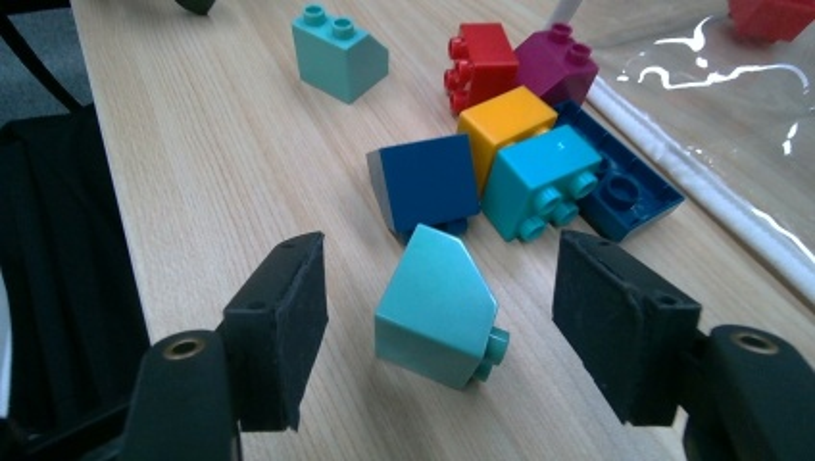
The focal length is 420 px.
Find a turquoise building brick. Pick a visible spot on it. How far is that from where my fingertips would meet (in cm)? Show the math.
Where the fingertips would meet: pixel (440, 255), depth: about 11.2 cm
Turquoise building brick: pixel (341, 54), depth: about 17.6 cm
Forward = object depth - fingertip depth = 17.6 - 11.2 = 6.4 cm
Right of the fingertips: about -3.7 cm
Down from the fingertips: about -8.1 cm
Distance = sqrt(forward^2 + right^2 + down^2) = sqrt(6.4^2 + (-3.7)^2 + (-8.1)^2) = 11.0 cm
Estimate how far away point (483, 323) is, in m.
0.106
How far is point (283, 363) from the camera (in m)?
0.069
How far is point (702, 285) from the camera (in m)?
0.152
